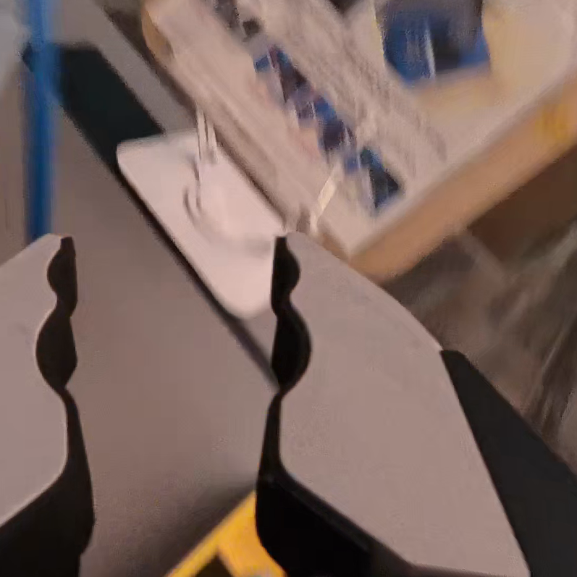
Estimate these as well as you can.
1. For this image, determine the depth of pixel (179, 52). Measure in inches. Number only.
19.9
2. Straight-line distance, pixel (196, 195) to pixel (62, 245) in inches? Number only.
20.9
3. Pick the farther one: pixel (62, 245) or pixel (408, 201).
pixel (408, 201)
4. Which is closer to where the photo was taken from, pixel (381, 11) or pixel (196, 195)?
pixel (381, 11)
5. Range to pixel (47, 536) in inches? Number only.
2.6
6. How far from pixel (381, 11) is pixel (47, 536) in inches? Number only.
18.9
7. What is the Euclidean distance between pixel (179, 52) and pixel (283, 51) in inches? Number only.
3.7
